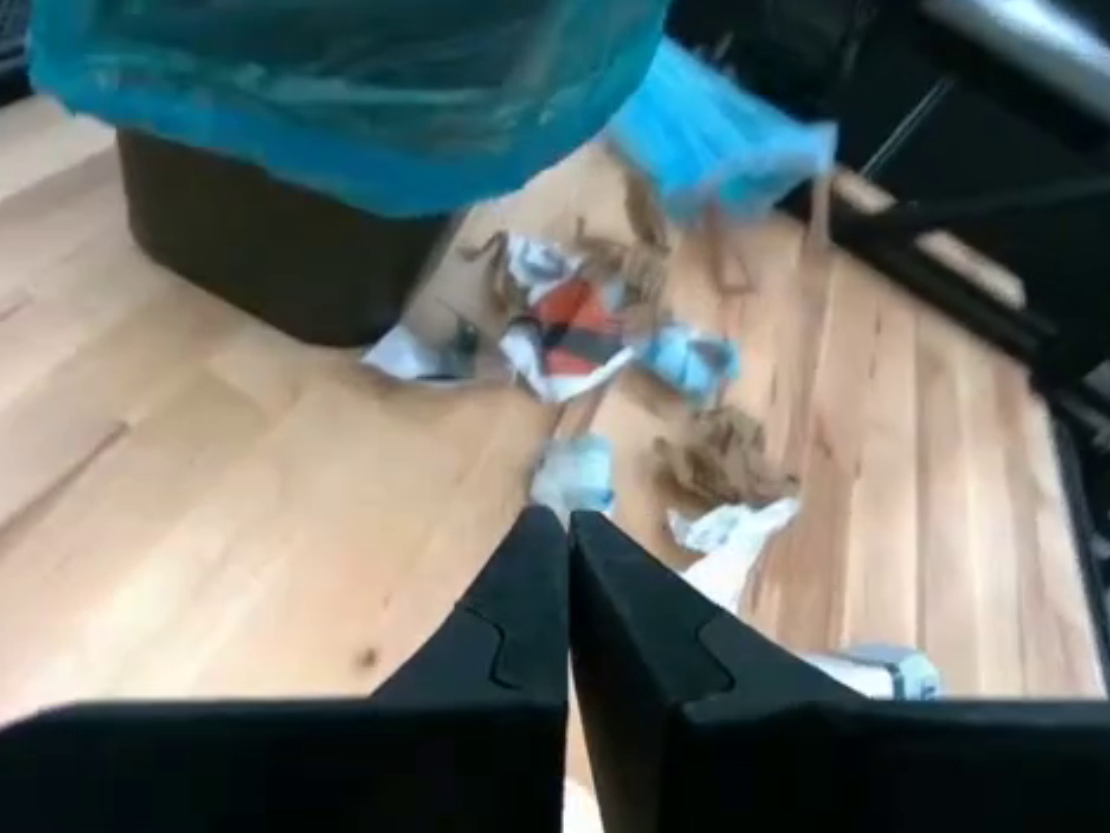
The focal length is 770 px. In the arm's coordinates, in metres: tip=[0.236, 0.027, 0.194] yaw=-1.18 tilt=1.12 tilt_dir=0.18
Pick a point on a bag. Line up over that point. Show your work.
Bag: pixel (405, 91)
Where the gripper would land: below the picture
Offset right in the picture ~ -0.033 m
Offset up in the picture ~ 0.146 m
Picture right, in the arm's axes = (cos(yaw), sin(yaw)) = (cos(-1.18), sin(-1.18)) = (0.381, -0.925)
Picture up, in the arm's axes = (-sin(yaw), cos(yaw)) = (0.925, 0.381)
Move = offset right * picture right + offset up * picture up = -0.033 * (0.381, -0.925) + 0.146 * (0.925, 0.381) = (0.122, 0.086) m
Goal = tip + move = (0.236, 0.027) + (0.122, 0.086) = (0.358, 0.113) m
Length of the move = sqrt(0.122**2 + 0.086**2) = 0.149 m
Lined up to begin with (within 0.02 m)? 0.149 >= 0.02, so no
